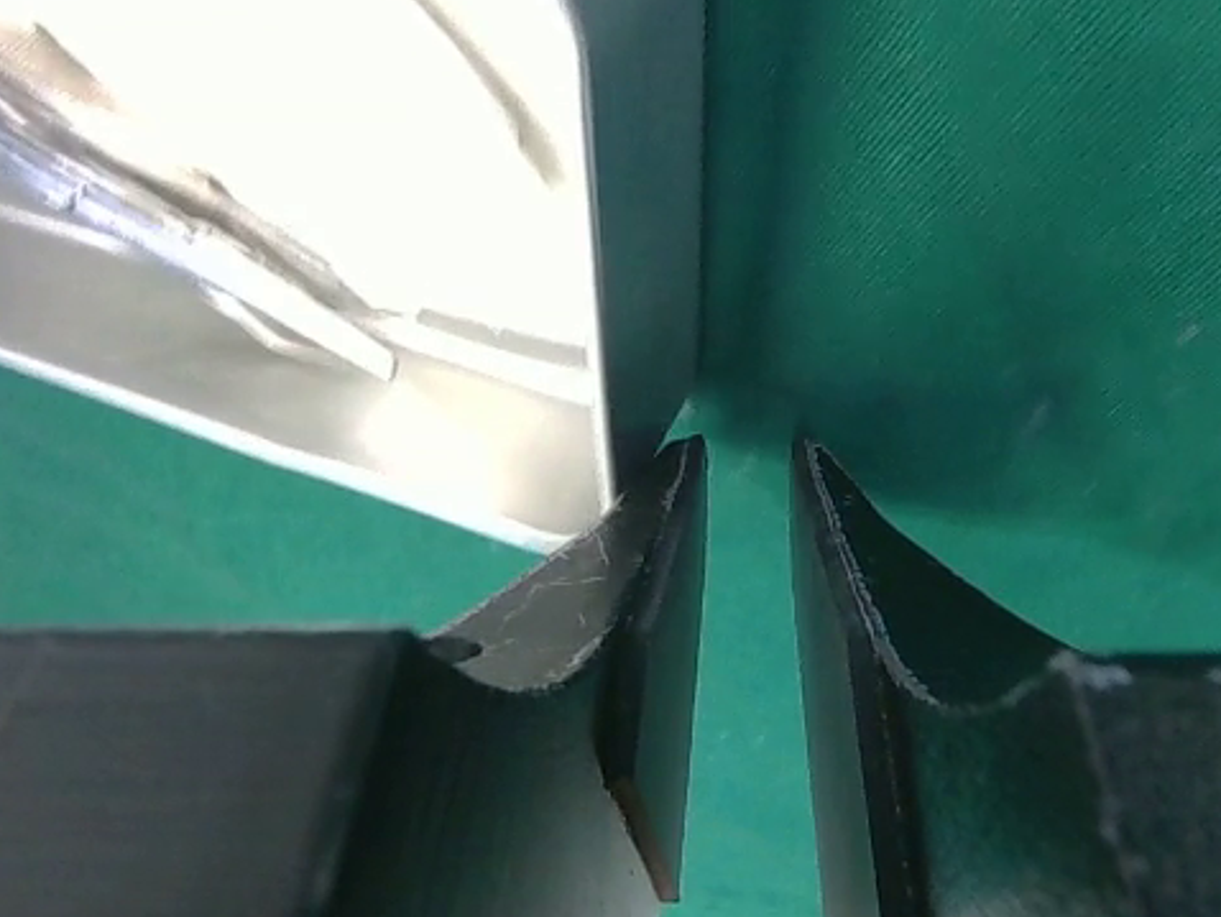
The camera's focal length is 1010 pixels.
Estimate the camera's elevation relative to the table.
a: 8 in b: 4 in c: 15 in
b
